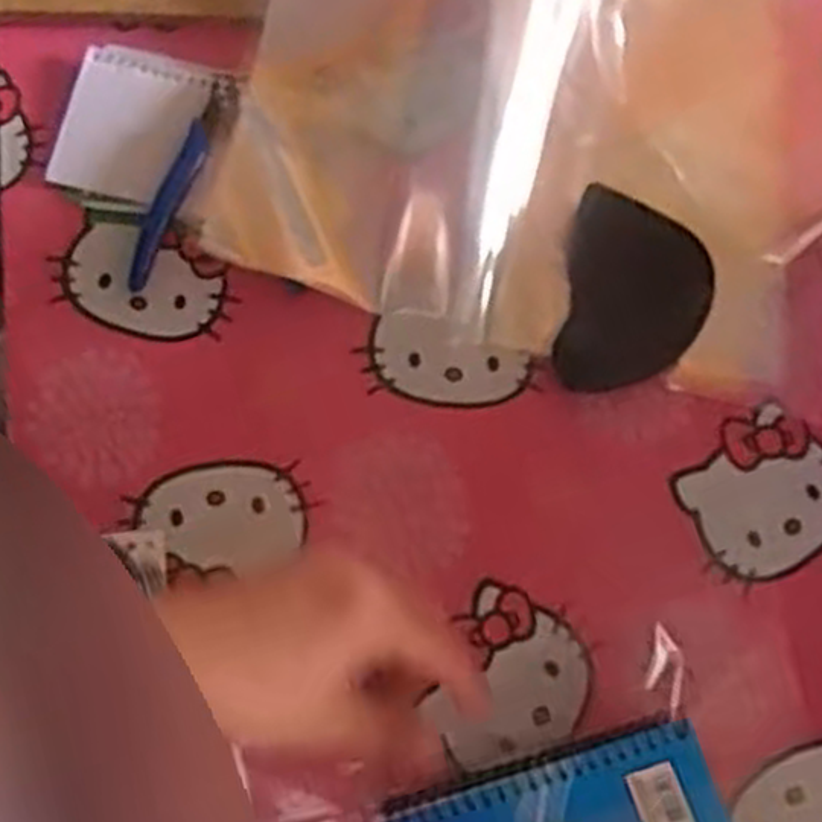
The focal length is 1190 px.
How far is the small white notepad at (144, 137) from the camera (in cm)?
60.9
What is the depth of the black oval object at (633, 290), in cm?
58.4
